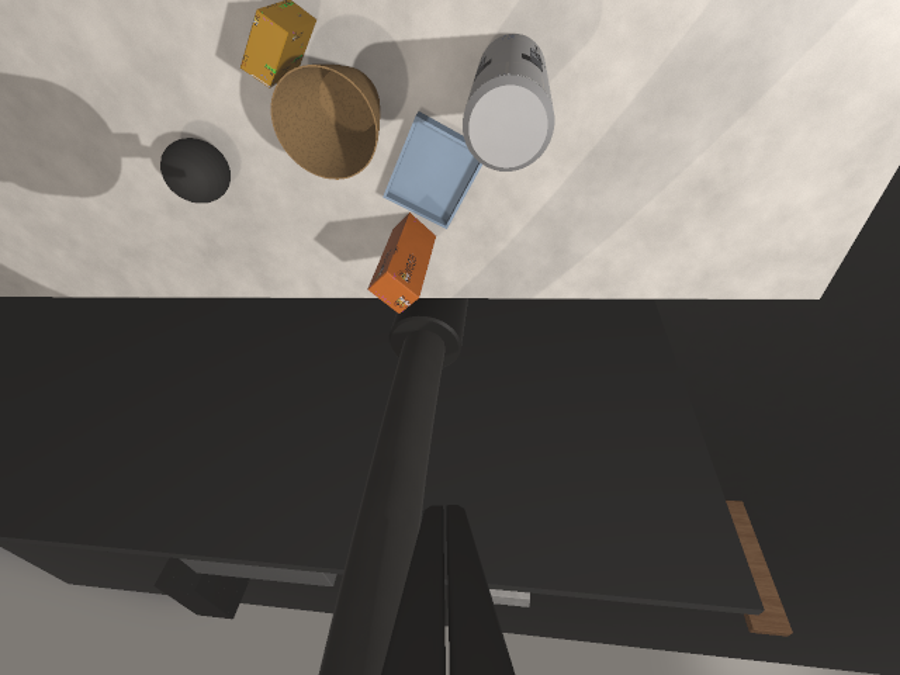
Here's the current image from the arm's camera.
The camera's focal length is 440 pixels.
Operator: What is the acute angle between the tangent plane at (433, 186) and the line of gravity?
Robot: 90°
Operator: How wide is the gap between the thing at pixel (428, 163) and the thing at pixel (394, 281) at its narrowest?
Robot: 0.008 m
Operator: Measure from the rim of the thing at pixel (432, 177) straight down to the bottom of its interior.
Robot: 0.011 m
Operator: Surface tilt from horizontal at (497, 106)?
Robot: 0°
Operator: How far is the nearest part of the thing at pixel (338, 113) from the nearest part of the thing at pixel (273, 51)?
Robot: 0.007 m
